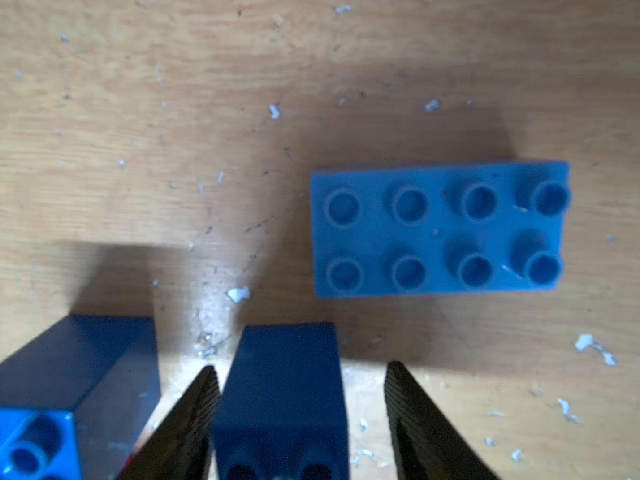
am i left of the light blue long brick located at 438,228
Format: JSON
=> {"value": true}
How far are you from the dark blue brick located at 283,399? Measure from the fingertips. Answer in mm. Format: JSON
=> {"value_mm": 25}
